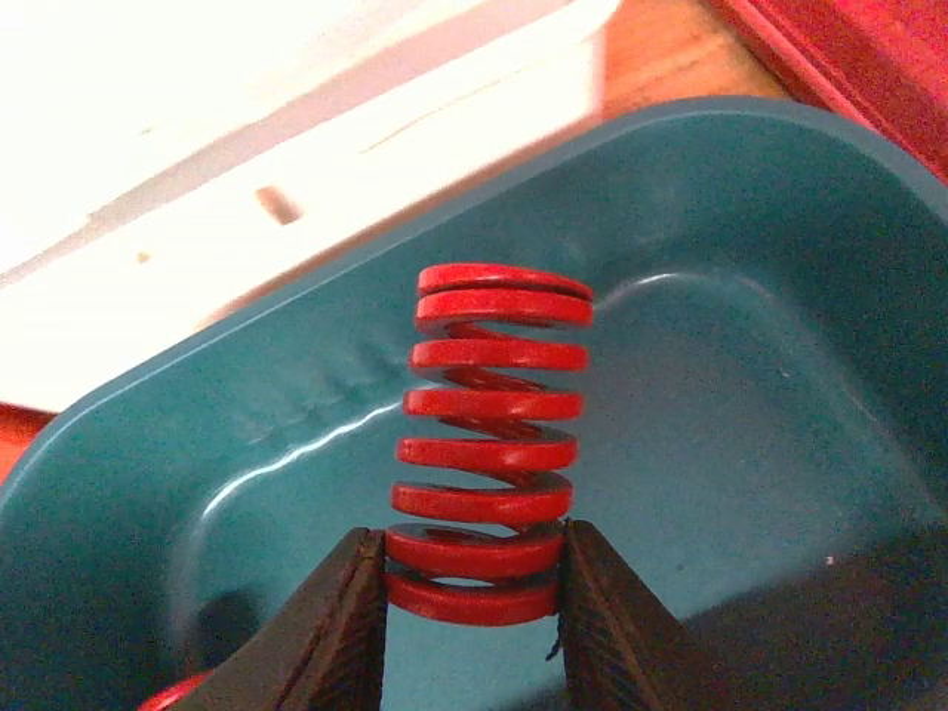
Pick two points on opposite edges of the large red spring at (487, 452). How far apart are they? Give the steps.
Physical size ≈ 5.0 cm
Edges: (465, 622), (511, 267)
Size in the image = √((511 - 465)² + (622 - 267)²) = 358 px
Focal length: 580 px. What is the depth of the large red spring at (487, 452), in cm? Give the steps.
Depth = focal length × physical size / size in the image = 580 × 5.0 / 358 = 8.1 cm
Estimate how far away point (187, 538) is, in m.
0.195
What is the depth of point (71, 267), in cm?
16.0
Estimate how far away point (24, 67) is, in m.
0.123
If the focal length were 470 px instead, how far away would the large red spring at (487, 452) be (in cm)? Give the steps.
Depth = focal length × physical size / size in the image = 470 × 5.0 / 358 = 6.6 cm
